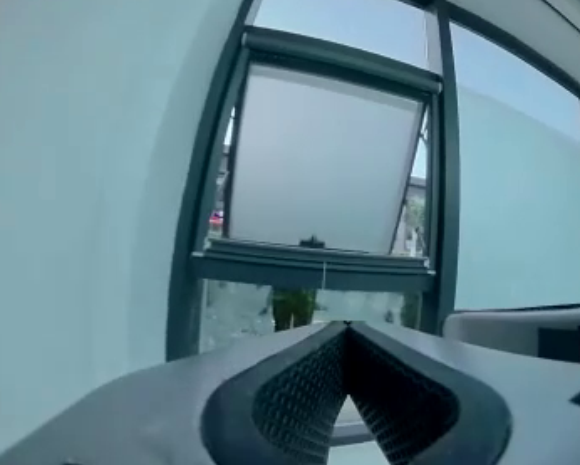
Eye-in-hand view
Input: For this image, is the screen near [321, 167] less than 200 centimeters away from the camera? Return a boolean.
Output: True
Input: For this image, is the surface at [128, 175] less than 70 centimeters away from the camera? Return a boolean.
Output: True
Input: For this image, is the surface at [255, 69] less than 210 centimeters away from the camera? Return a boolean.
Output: True
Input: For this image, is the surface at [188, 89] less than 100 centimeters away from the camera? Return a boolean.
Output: True
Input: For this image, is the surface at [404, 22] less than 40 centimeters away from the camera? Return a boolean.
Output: False
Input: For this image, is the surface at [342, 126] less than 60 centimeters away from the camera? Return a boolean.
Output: False
